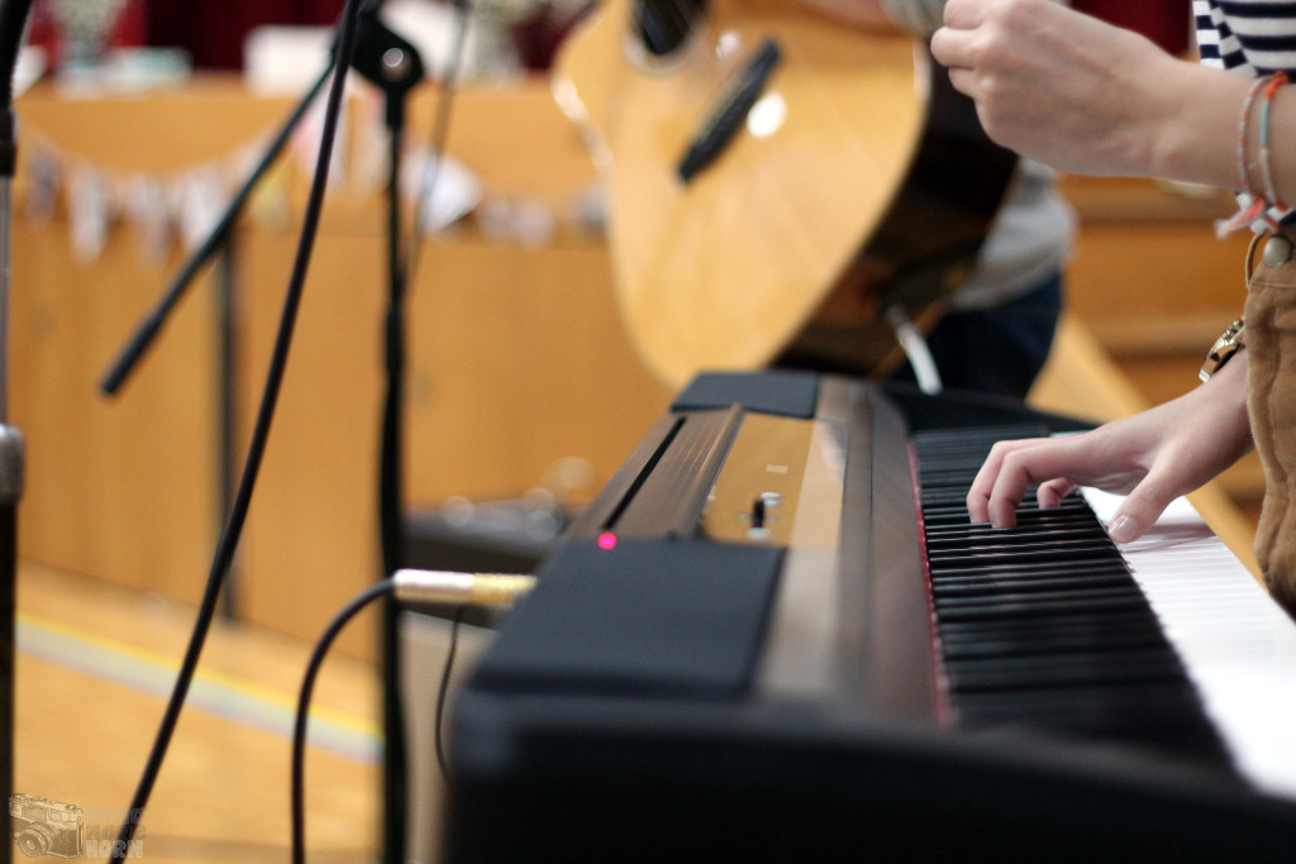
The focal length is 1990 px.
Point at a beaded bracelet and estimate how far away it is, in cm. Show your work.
Position in the image: (1264, 139)
Edges: (1271, 77), (1272, 225)
Span in the image = √((1272 - 1271)² + (225 - 77)²) = 148 px
Real span ≈ 6.6 cm
Distance from the camera = focal length × real span / span in the image = 1990 × 6.6 / 148 = 88.7 cm
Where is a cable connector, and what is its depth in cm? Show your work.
Position in the image: (461, 587)
Edges: (395, 586), (533, 587)
Span in the image = √((533 - 395)² + (587 - 586)²) = 138 px
Real span ≈ 6.4 cm
Distance from the camera = focal length × real span / span in the image = 1990 × 6.4 / 138 = 92.3 cm
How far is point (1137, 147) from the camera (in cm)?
91.7
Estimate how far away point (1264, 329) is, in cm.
97.6
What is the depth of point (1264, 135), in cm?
89.3
